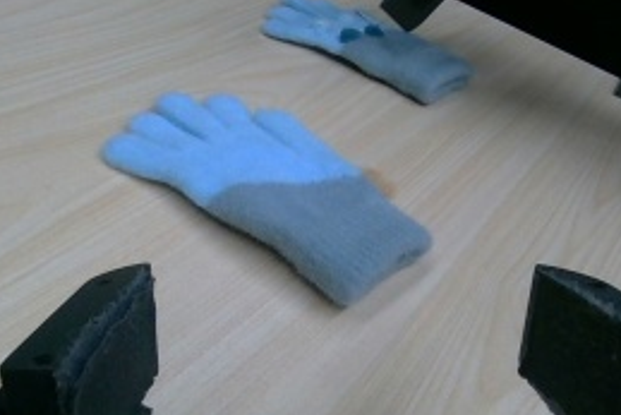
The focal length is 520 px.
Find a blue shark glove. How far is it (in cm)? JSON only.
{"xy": [389, 53], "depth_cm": 31.0}
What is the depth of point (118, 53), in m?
0.271
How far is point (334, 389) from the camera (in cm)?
16.4
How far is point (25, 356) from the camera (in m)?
0.065
